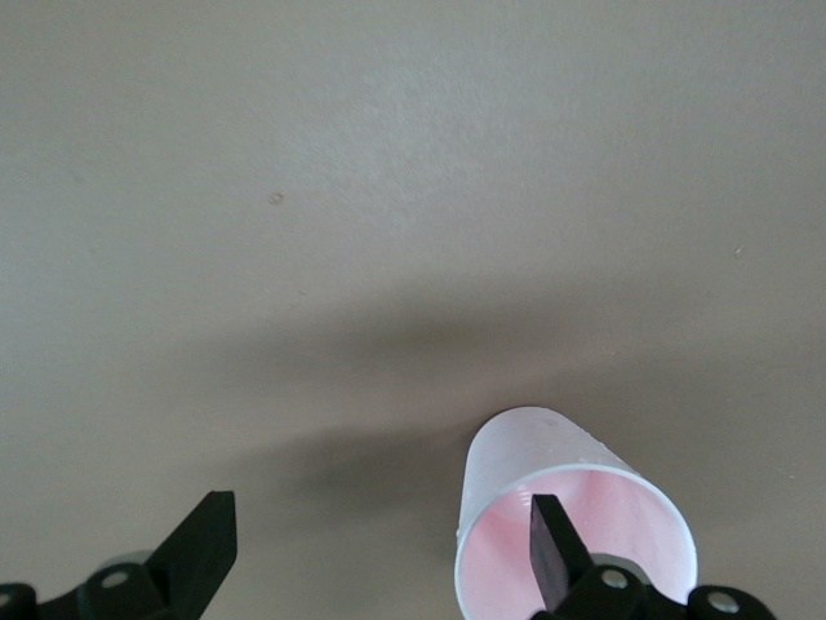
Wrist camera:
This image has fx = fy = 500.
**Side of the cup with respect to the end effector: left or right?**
Right.

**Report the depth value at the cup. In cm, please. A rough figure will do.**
~17 centimetres.

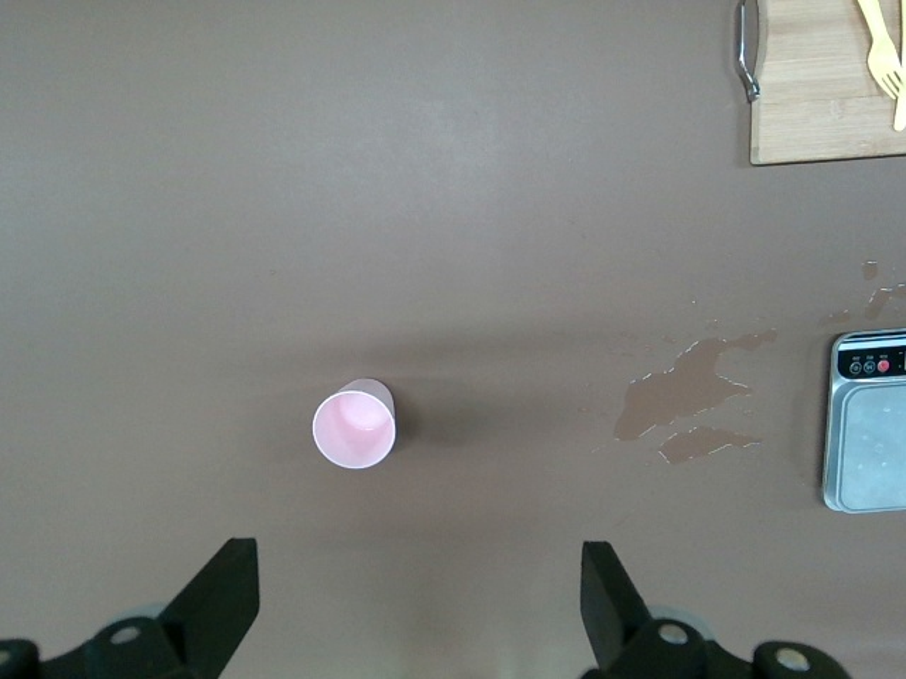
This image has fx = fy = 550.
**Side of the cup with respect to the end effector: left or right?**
Left.

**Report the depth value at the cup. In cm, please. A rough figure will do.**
~58 centimetres.

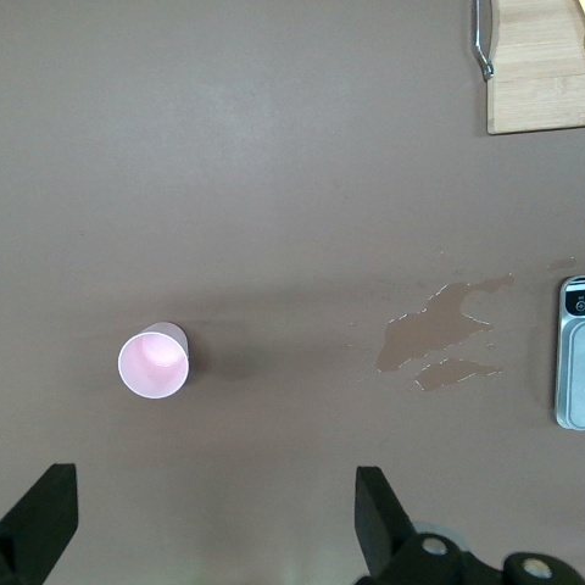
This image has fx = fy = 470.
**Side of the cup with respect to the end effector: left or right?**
Left.

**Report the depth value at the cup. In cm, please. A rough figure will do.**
~59 centimetres.

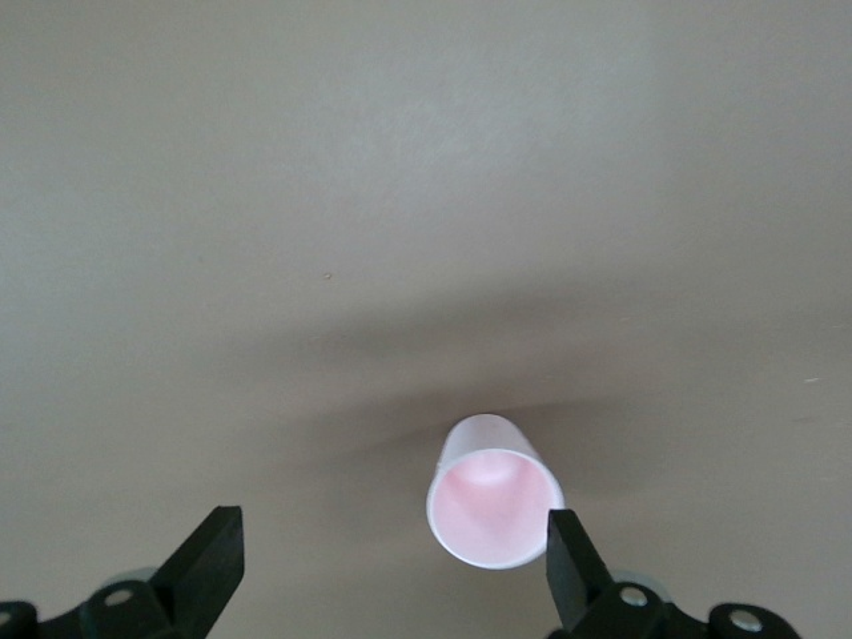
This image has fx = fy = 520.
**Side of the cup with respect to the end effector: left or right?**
Right.

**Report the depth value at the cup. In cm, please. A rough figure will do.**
~32 centimetres.

